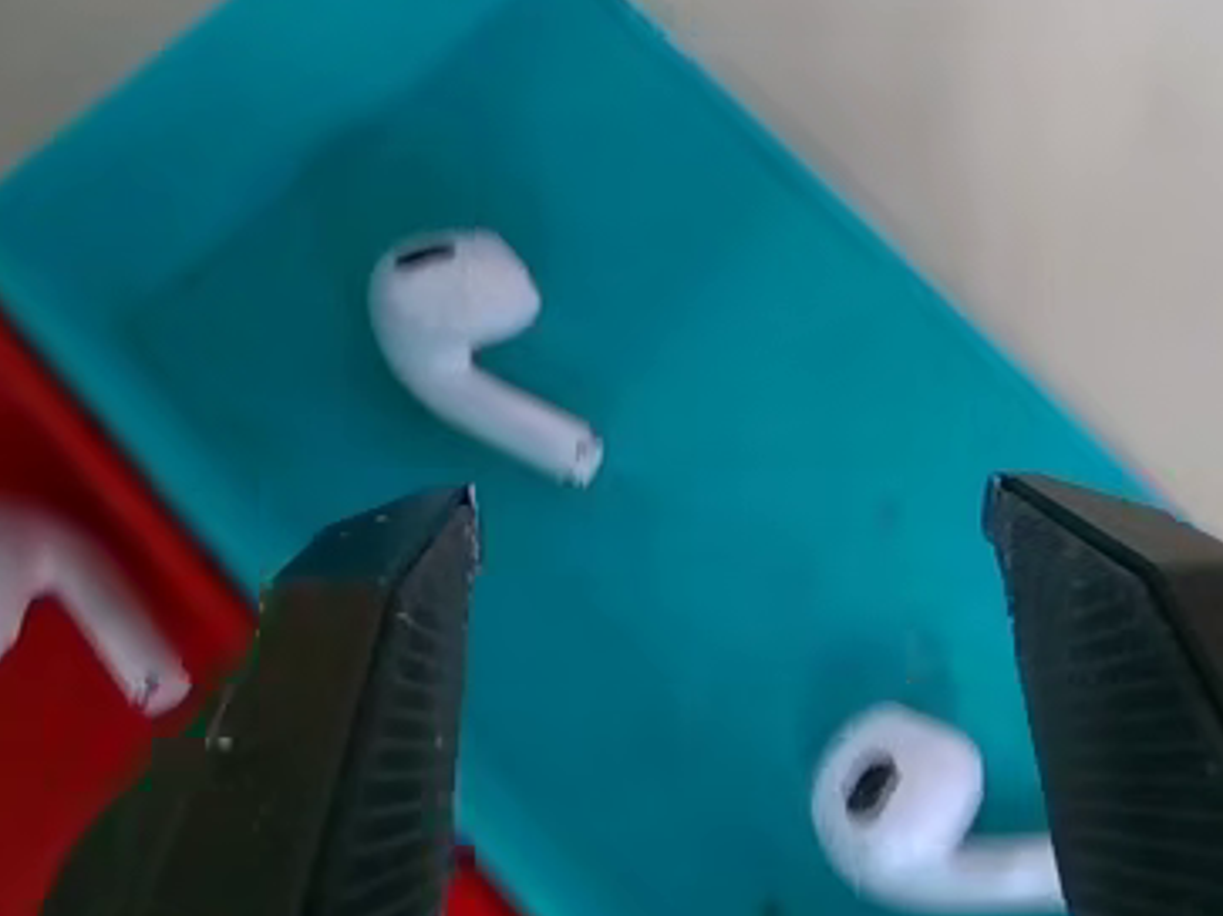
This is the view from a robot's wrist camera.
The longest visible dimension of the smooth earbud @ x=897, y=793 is 2 centimeters.
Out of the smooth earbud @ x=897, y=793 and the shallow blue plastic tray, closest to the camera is the smooth earbud.
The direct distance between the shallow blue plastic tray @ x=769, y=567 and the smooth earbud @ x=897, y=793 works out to 4 centimeters.
